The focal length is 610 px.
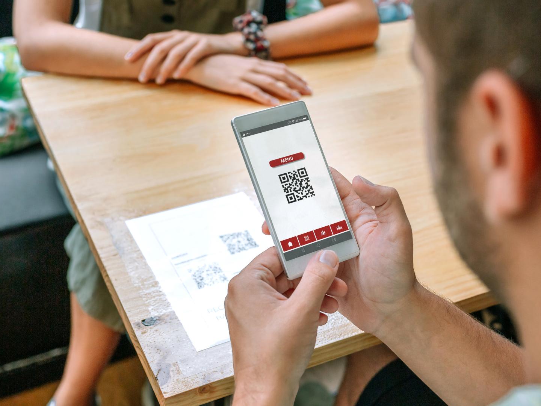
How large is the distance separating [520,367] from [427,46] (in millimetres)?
472

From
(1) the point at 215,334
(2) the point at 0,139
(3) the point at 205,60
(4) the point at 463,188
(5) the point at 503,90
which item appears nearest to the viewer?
(5) the point at 503,90

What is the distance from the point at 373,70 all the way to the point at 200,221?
66cm

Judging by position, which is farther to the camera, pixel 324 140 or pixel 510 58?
pixel 324 140

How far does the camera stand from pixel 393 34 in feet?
5.22

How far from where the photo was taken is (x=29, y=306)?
1501 mm

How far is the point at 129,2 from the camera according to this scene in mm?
1462

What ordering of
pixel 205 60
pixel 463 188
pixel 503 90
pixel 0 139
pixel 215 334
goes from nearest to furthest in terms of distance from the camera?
pixel 503 90
pixel 463 188
pixel 215 334
pixel 205 60
pixel 0 139

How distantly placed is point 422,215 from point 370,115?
0.33 metres

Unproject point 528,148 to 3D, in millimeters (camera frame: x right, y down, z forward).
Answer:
(158, -33, 369)

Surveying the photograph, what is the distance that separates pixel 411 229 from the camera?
81 centimetres

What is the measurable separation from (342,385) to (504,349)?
0.26m

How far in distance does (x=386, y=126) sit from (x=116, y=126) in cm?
51

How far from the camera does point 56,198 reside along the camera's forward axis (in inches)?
58.1

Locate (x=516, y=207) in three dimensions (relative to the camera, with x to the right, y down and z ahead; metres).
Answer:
(0.16, 0.00, 0.39)

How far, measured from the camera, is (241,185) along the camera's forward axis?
1003mm

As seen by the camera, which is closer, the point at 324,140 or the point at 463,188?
the point at 463,188

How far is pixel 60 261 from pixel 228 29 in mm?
720

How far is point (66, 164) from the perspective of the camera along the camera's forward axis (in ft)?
3.42

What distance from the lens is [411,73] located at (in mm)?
1354

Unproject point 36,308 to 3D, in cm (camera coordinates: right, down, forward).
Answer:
(-57, 26, 151)

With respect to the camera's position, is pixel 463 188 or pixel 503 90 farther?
pixel 463 188

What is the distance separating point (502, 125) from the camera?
0.38 meters
